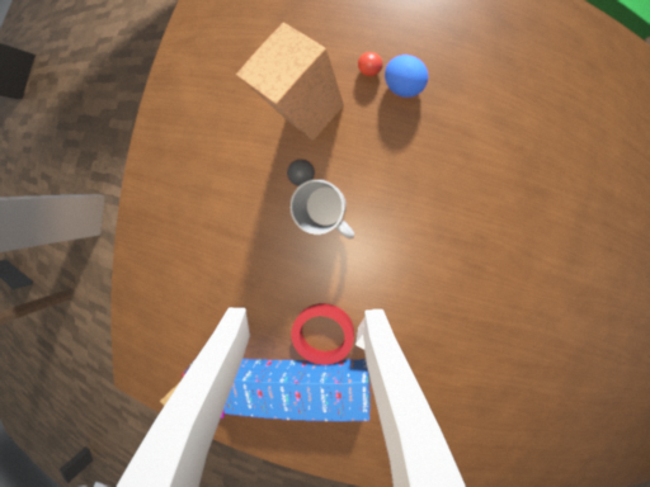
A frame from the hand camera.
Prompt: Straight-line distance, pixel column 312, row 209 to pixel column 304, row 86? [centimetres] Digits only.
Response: 22.3

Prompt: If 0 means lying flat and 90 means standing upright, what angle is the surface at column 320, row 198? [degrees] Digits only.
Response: 1

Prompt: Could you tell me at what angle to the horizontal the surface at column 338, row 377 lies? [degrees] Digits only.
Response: 88

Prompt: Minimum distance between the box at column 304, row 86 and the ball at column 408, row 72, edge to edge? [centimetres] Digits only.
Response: 7.2

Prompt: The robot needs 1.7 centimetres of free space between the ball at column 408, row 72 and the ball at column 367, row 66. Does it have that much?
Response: No.

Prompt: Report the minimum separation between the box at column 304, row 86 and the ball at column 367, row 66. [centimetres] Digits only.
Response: 5.8

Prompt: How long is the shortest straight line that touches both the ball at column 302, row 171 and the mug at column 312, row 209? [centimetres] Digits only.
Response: 0.8

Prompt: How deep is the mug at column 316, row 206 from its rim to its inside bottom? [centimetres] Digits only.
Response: 8.3

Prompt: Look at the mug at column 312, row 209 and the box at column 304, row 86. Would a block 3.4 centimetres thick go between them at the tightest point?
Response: Yes.

